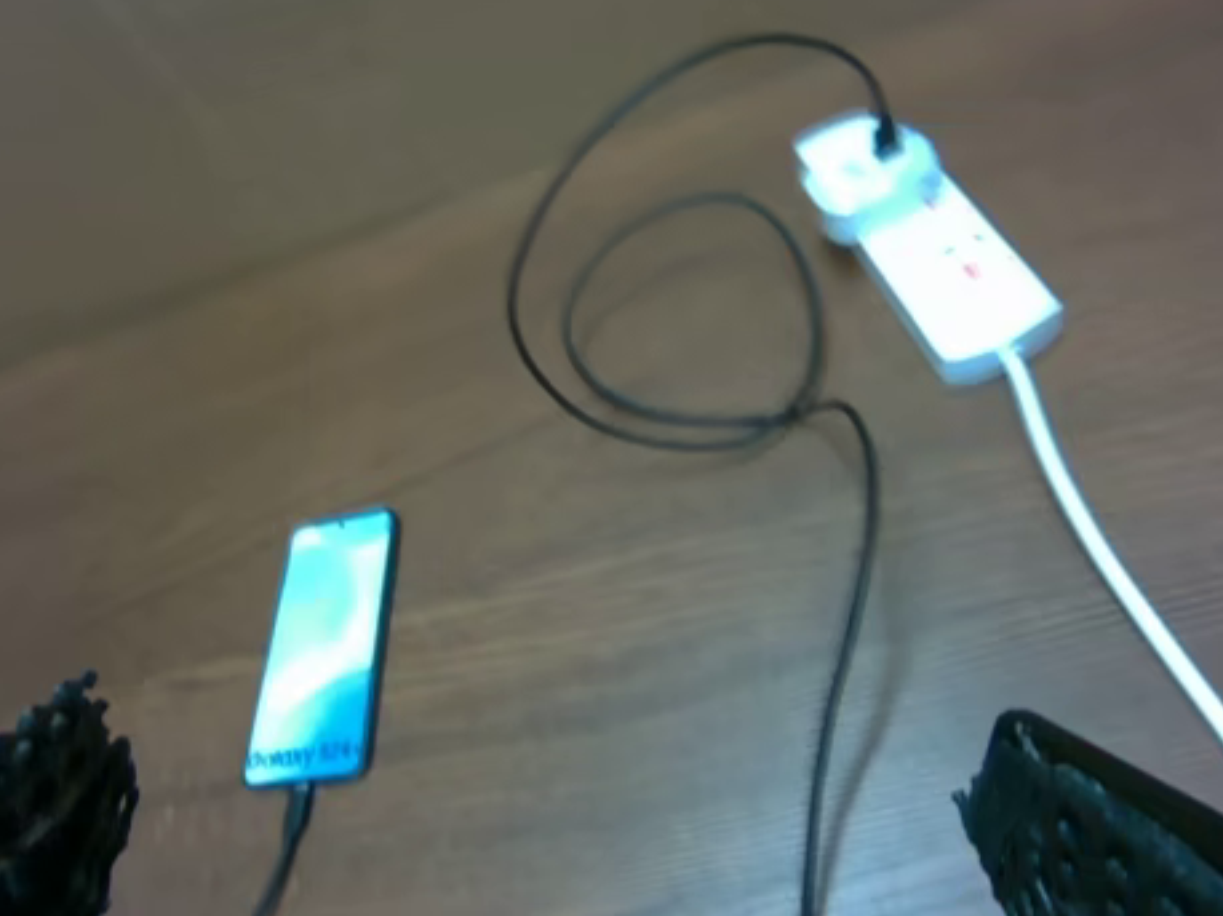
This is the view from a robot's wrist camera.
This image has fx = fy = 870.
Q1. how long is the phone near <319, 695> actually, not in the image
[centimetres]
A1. about 15.6 cm

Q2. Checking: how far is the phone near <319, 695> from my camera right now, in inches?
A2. about 18.5 in

